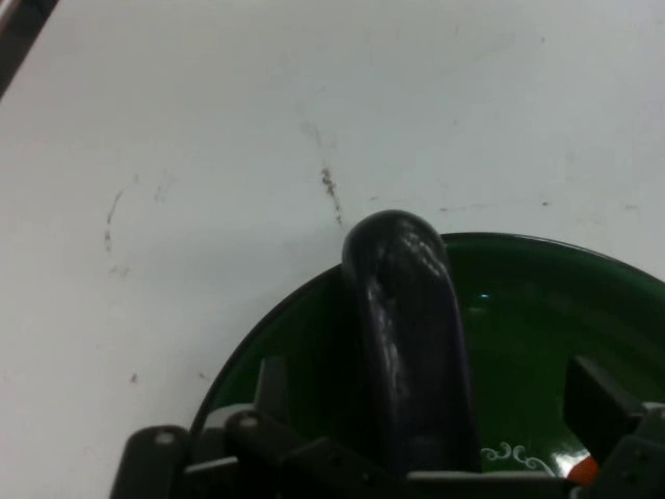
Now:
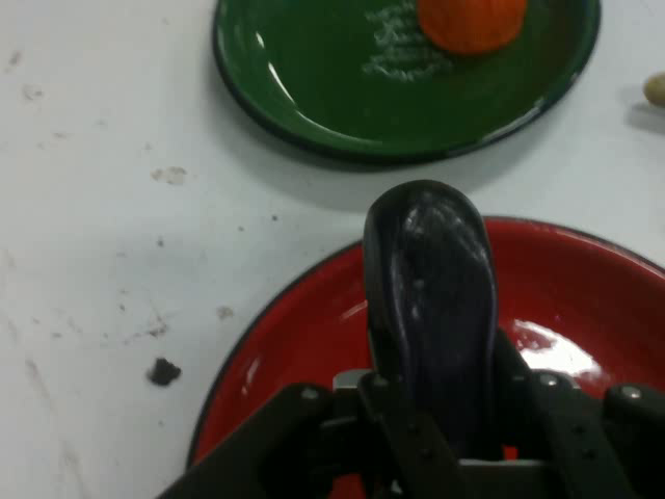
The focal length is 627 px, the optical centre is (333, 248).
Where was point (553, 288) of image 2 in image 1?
out of view
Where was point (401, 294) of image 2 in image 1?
moved
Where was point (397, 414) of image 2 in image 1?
on the gripper
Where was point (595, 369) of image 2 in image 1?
out of view
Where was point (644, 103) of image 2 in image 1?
out of view
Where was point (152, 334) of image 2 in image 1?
out of view
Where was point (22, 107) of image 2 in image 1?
out of view
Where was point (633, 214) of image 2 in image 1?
out of view
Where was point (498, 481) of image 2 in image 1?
on the gripper
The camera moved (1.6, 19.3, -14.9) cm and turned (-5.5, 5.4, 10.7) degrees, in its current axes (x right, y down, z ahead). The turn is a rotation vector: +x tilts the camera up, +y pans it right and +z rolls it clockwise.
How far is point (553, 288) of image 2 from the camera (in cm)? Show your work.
In image 1: out of view, so can't triangulate
Estimated depth: about 29.8 cm
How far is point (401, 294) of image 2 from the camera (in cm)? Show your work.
In image 1: it moved, so can't triangulate
Estimated depth: about 15.8 cm
